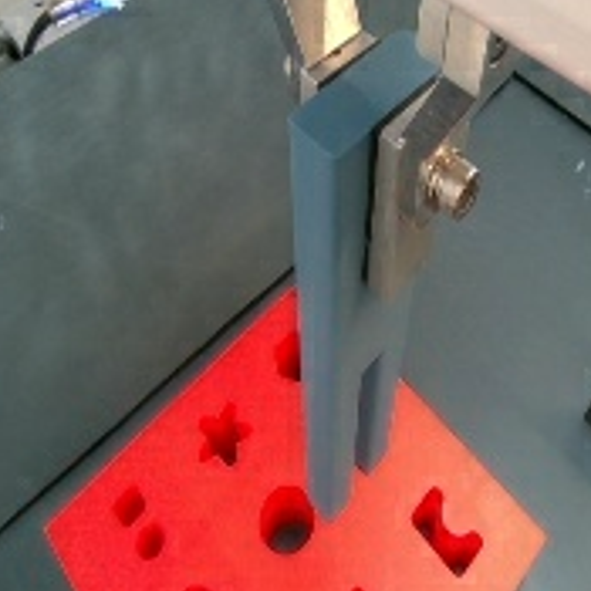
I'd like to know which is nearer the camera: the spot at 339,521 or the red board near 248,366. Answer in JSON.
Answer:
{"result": "spot at 339,521"}
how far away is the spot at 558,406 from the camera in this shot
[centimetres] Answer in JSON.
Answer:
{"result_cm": 41.3}
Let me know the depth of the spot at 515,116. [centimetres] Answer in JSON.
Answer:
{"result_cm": 58.6}
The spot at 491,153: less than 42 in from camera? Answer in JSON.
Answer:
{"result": true}
